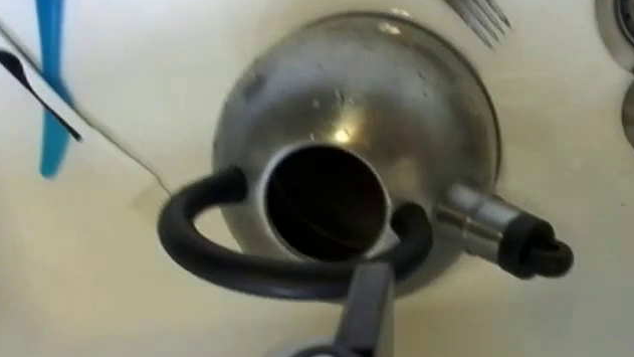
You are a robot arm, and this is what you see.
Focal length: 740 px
Measured from the camera, point (513, 69) is 50.5 cm away.
Point (625, 26) appears at a camera distance of 47.7 cm.
The distance separating point (137, 80) and point (61, 136) is roughly 7.9 cm.
The range from the camera to point (61, 136) is 61.3 cm.
